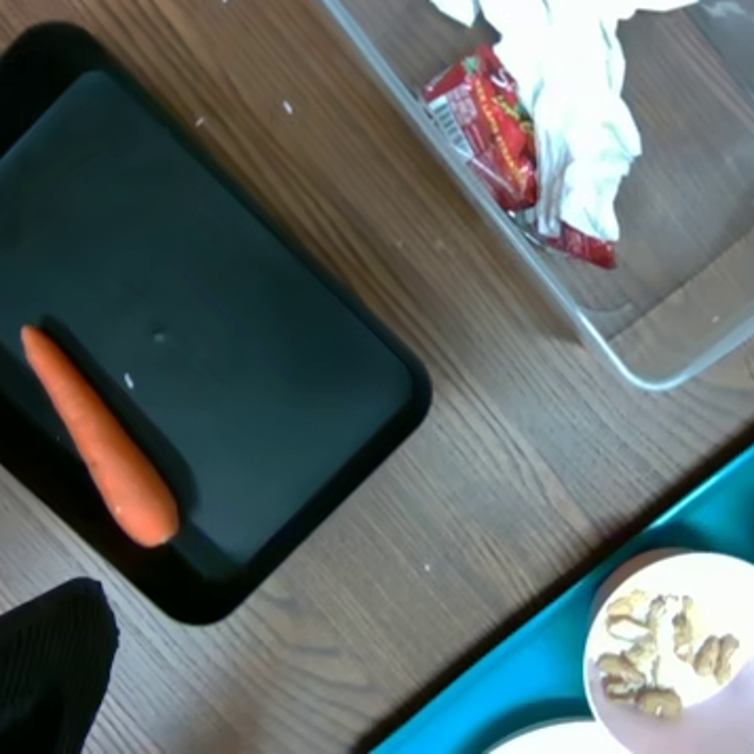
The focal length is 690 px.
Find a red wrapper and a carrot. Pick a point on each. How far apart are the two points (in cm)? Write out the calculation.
Red wrapper: at (484, 121), depth ≈ 35.2 cm
Carrot: at (132, 486), depth ≈ 36.3 cm
Gap in the image plane ≈ 26.6 cm
Depth gap = 36.3 - 35.2 = 1.1 cm
Straight-line distance = sqrt(gap in the image plane^2 + depth gap^2) = sqrt(26.6^2 + 1.1^2) = 26.6 cm
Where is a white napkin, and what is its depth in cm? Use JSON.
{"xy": [558, 49], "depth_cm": 34.7}
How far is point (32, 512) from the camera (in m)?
0.39
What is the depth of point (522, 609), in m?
0.40
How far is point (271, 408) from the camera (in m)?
0.39
